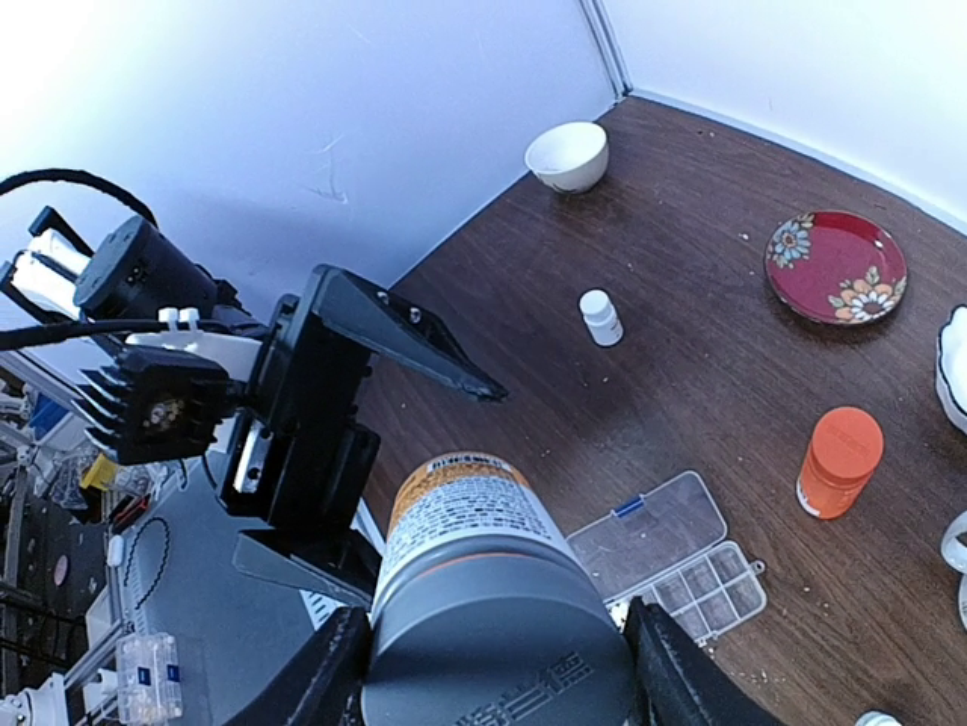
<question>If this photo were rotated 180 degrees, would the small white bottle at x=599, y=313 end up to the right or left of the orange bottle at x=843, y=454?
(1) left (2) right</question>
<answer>2</answer>
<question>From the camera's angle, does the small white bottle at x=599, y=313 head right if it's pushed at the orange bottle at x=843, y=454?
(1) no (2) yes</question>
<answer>2</answer>
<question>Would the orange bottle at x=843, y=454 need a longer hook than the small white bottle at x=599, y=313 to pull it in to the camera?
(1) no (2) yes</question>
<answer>1</answer>
